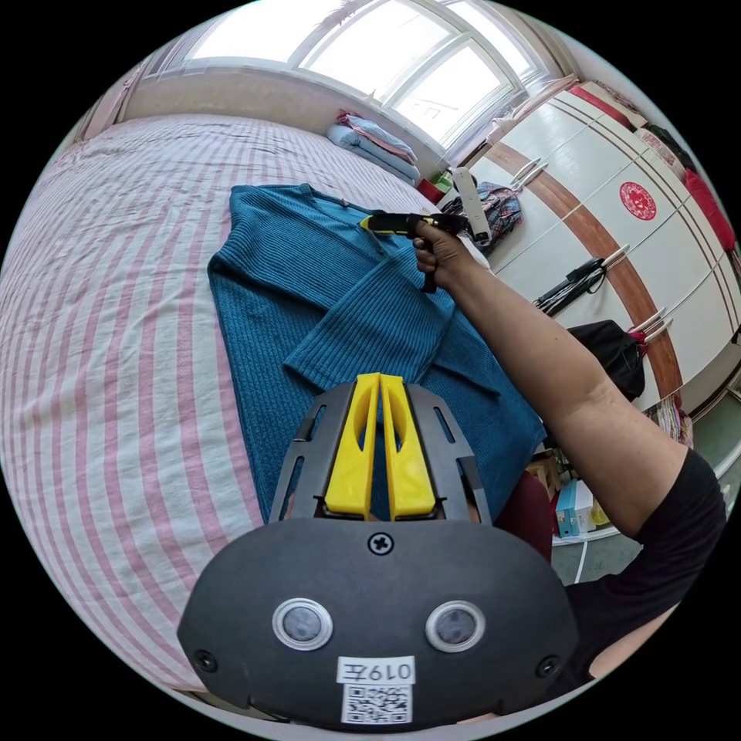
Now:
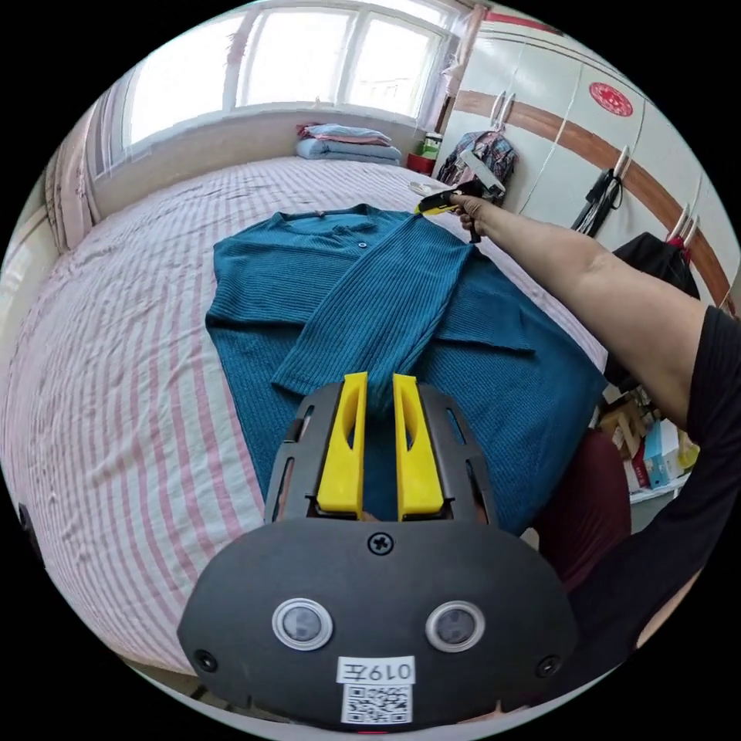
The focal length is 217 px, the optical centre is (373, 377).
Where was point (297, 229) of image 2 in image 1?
[322, 209]
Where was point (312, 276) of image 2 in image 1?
[333, 262]
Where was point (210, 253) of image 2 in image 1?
[225, 193]
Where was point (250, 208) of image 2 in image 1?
[275, 167]
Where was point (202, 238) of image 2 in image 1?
[219, 174]
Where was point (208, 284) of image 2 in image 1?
[216, 223]
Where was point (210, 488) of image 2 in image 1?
[181, 472]
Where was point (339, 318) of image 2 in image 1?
[357, 315]
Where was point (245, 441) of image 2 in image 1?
[241, 420]
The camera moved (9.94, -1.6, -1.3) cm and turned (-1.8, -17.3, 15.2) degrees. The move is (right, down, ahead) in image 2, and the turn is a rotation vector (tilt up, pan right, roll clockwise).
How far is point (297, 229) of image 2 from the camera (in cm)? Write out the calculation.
In image 1: (322, 209)
Lens distortion: too large to triangulate
Depth ≈ 48.4 cm
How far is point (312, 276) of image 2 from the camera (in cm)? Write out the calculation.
In image 1: (333, 262)
Lens distortion: too large to triangulate
Depth ≈ 37.8 cm
